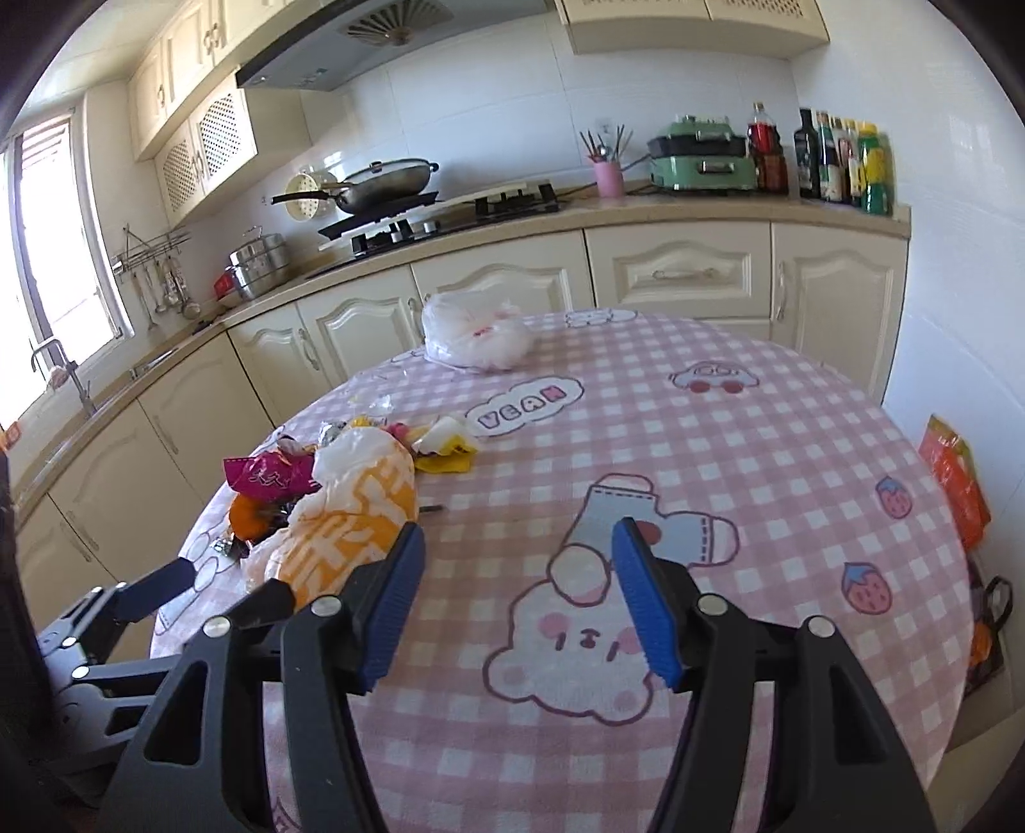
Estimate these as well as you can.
the plastic bag near <467, 334> breadth (millimeters) = 96
distance from camera to the plastic bag near <467, 334> (millimeters) = 343
